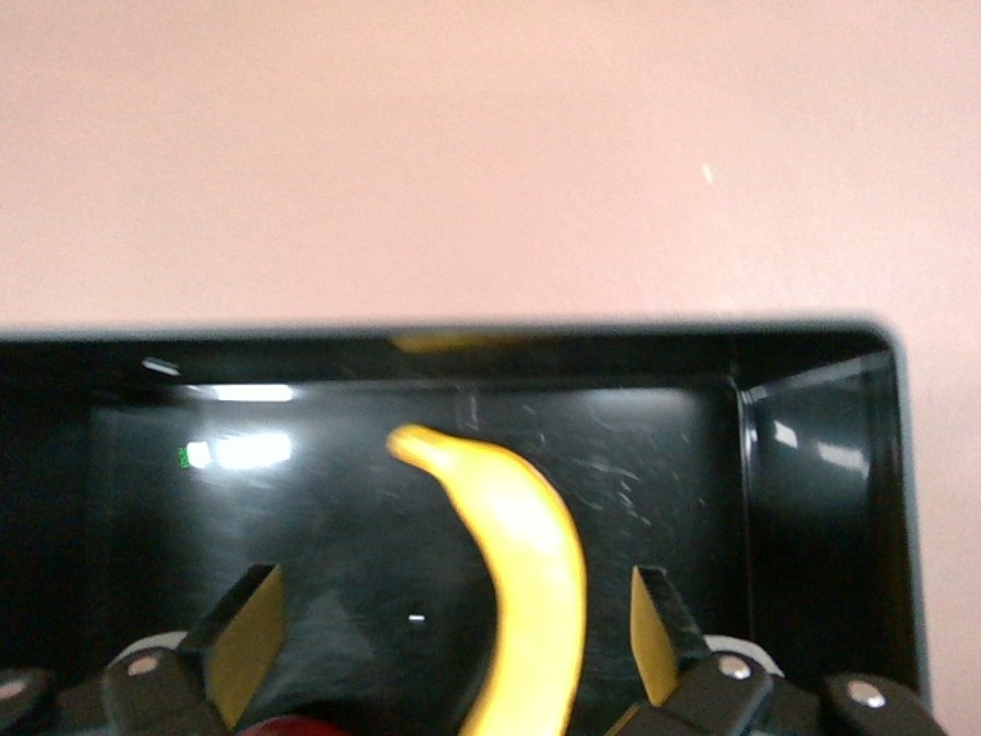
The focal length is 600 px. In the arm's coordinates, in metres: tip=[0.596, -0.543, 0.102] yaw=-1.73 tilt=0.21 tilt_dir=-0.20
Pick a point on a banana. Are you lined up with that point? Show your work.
Banana: at (529, 560)
Where the gripper would land: (471, 541)
Gap right in the picture ≈ 0.024 m
Gap up in the picture ≈ -0.002 m
Picture right, in the arm's axes = (cos(yaw), sin(yaw)) = (cos(-1.73), sin(-1.73)) = (-0.159, -0.987)
Picture up, in the arm's axes = (-sin(yaw), cos(yaw)) = (0.987, -0.159)
Move = gap right * picture right + gap up * picture up = 0.024 * (-0.159, -0.987) + (-0.002) * (0.987, -0.159) = (-0.006, -0.023) m
New position = tip + move = (0.596, -0.543) + (-0.006, -0.023) = (0.590, -0.566) m
Length of the move = sqrt((-0.006)^2 + (-0.023)^2) = 0.024 m
Lined up (within 0.02 m)? 0.024 >= 0.02, so no
